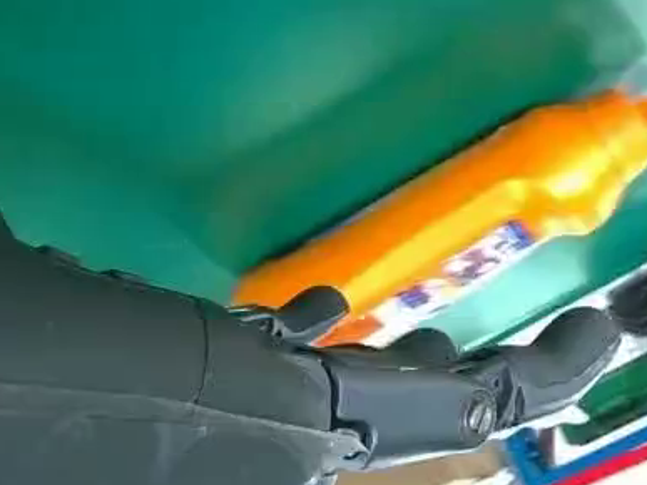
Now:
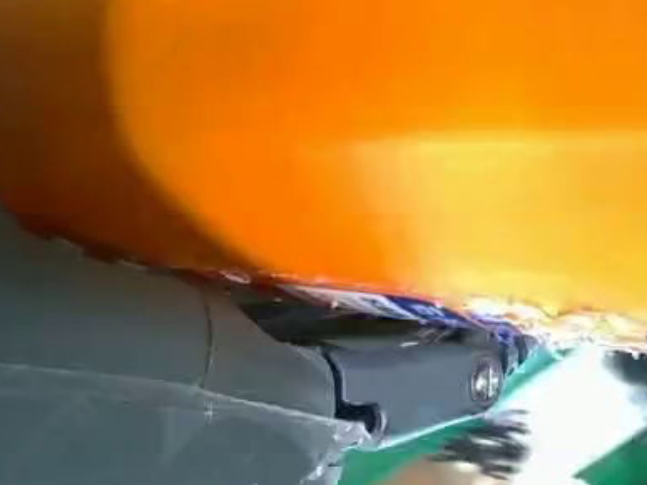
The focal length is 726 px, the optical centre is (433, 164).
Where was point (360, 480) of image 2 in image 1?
hidden
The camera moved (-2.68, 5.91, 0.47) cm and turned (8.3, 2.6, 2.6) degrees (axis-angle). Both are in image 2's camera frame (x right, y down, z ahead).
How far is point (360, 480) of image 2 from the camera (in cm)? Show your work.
Same point in image 1: hidden, so can't triangulate
Estimated depth: about 73.9 cm
